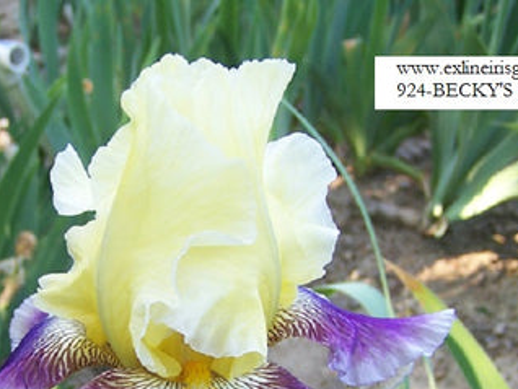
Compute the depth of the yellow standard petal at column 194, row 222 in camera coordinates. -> 17.7in
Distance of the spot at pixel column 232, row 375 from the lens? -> 18.3in
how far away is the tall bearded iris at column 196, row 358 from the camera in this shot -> 18.4in
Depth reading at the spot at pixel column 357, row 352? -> 19.2in
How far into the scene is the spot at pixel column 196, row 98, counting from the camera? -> 17.7in
